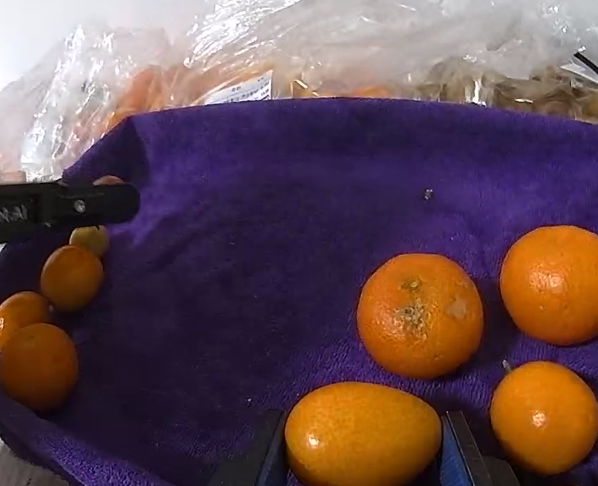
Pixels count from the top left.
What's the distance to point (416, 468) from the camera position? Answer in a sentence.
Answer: From where the picture was taken, point (416, 468) is about 9.5 centimetres away.
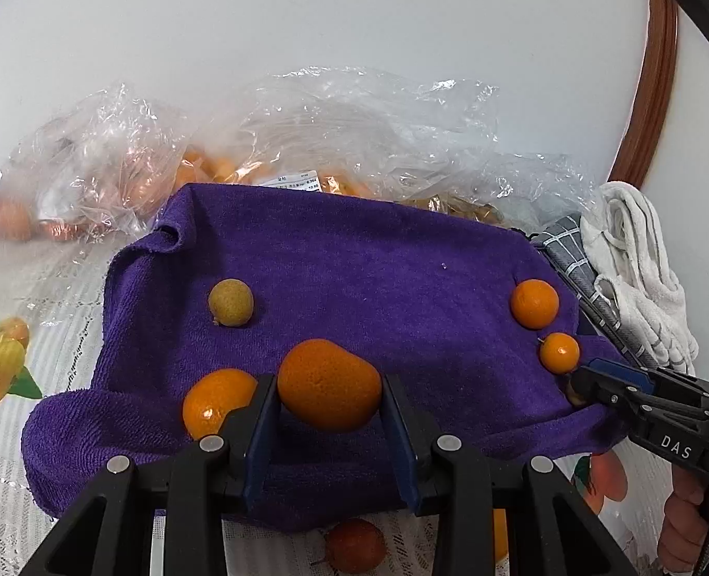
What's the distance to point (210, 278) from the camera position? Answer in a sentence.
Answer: From where the picture was taken, point (210, 278) is about 18.8 centimetres away.
